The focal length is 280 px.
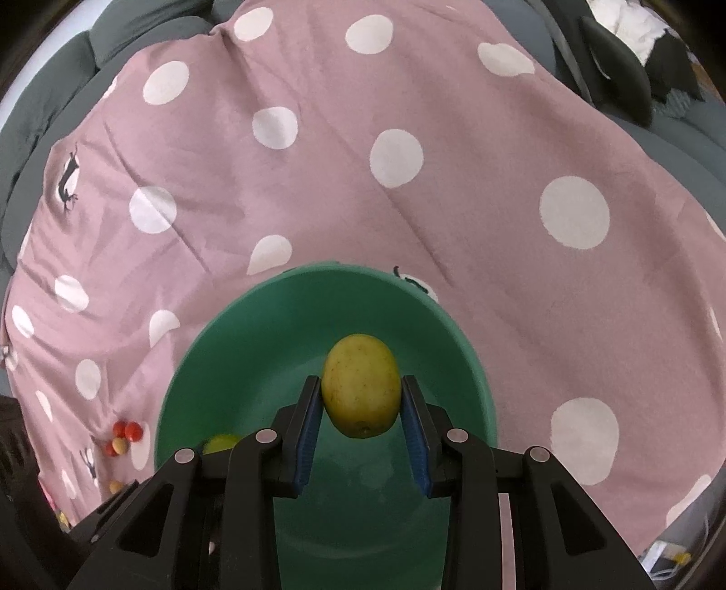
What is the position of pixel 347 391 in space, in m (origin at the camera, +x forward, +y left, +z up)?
(0.102, 0.005, -0.030)

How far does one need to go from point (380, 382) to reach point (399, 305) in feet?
0.193

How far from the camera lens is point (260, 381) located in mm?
215

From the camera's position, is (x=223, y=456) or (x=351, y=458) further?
(x=351, y=458)

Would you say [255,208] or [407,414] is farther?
[255,208]

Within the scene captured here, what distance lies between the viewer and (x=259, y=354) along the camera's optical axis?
209 millimetres

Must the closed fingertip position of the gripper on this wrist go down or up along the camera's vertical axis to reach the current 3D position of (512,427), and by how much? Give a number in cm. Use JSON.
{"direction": "down", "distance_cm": 4.6}

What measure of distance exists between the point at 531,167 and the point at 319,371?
0.262 meters

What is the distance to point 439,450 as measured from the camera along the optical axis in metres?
0.073

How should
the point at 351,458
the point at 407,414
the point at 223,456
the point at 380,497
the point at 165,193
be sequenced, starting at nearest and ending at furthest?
the point at 223,456, the point at 407,414, the point at 380,497, the point at 351,458, the point at 165,193

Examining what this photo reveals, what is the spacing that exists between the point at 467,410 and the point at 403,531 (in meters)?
0.096

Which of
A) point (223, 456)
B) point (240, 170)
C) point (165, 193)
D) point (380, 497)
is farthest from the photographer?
point (240, 170)

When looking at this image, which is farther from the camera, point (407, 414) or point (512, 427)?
point (512, 427)

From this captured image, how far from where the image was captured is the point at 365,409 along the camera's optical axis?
100 millimetres

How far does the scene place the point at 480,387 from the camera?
0.096 meters

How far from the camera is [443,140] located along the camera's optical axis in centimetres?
23.9

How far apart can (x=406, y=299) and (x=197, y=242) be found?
314mm

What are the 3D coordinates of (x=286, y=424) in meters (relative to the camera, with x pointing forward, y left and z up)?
(0.088, 0.026, -0.039)

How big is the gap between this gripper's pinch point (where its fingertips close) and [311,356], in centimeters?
9.8

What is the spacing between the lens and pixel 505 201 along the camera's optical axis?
0.220m

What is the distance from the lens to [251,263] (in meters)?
0.347

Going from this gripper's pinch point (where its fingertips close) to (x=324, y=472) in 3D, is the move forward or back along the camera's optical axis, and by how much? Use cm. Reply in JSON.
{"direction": "forward", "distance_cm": 4.6}

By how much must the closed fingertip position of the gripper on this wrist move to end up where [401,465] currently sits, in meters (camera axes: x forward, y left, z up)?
(0.032, -0.025, -0.064)

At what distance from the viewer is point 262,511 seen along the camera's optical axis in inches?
1.95

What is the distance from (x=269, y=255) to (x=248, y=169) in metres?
0.122

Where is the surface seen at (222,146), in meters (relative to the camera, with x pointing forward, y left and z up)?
(0.280, 0.178, 0.210)

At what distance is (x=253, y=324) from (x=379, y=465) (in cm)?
13.4
